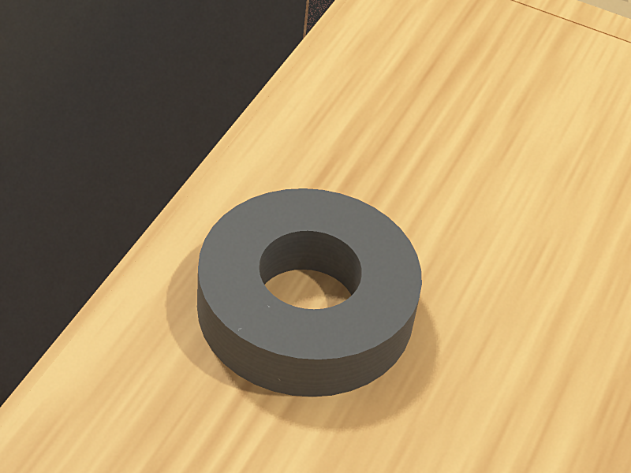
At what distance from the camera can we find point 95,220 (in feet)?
3.497

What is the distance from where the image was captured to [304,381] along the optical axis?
1.250 feet

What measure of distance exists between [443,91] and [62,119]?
507mm

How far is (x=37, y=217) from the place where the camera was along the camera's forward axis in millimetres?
951

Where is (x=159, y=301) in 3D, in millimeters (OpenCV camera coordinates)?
(-50, 21, 406)

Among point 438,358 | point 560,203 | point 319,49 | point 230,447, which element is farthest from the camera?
point 319,49

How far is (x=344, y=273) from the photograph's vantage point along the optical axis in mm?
413

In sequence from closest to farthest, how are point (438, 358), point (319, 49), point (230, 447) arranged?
point (230, 447)
point (438, 358)
point (319, 49)

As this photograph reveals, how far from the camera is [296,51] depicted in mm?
495

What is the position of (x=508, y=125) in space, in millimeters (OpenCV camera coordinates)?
(72, -41, 476)

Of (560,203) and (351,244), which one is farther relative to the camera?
(560,203)

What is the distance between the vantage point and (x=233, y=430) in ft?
1.234

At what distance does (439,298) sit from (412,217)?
0.036 m

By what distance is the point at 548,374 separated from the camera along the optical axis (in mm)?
400

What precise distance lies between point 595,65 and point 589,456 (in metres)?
0.184

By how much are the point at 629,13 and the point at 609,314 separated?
2.287ft

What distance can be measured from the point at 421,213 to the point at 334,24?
105 millimetres

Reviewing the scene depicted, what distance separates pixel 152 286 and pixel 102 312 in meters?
0.019

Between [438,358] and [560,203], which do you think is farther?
[560,203]

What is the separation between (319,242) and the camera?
410mm

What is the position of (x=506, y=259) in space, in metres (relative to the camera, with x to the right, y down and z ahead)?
(0.065, 0.008, 0.431)

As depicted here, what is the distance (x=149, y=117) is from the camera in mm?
1108
